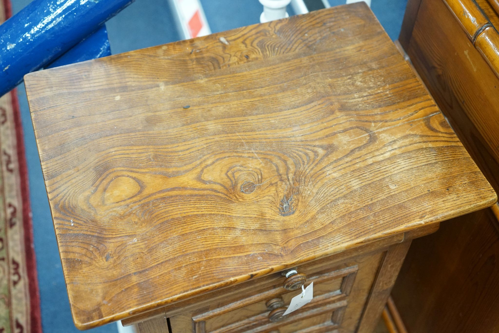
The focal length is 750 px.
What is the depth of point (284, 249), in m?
0.678
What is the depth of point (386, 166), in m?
0.722
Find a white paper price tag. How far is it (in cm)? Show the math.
Pixel: (301, 299)
Edges: (282, 315), (313, 287)
Apparent size = sqrt((313 - 282)^2 + (315 - 287)^2) = 42 px
True size ≈ 4.2 cm
Depth = focal length * true size / apparent size = 750 * 4.2 / 42 = 75.0 cm
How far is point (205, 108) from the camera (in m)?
0.758
